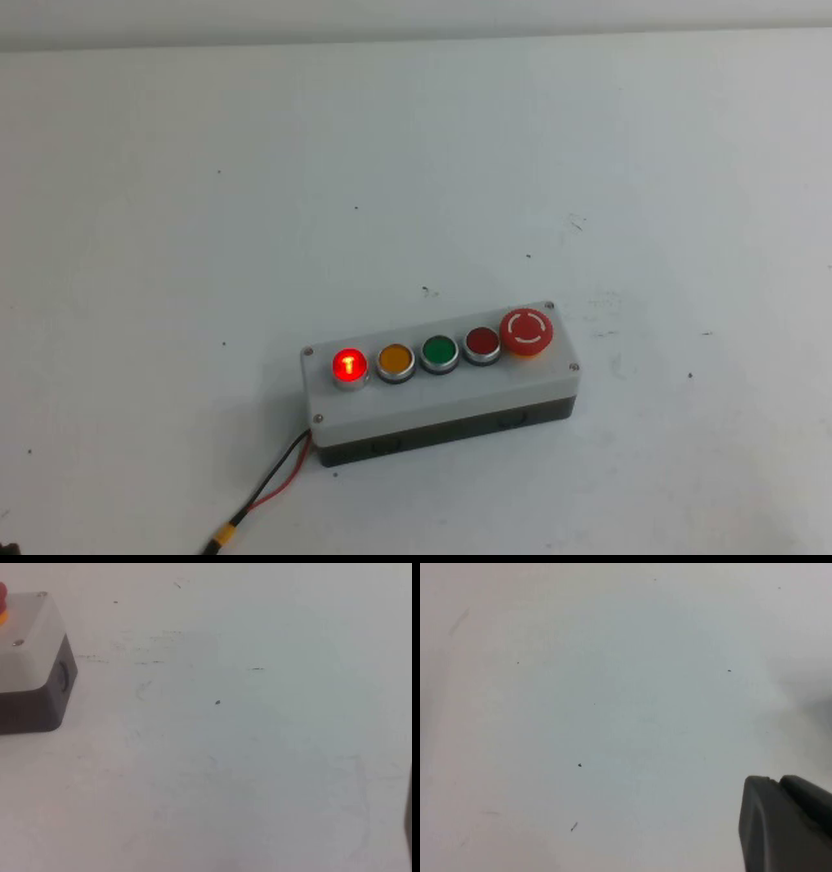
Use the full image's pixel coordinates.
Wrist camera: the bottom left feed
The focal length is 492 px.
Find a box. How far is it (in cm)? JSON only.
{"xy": [33, 663], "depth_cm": 29.3}
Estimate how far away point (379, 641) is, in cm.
38.1
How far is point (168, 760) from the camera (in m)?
0.299
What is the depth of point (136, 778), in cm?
29.0
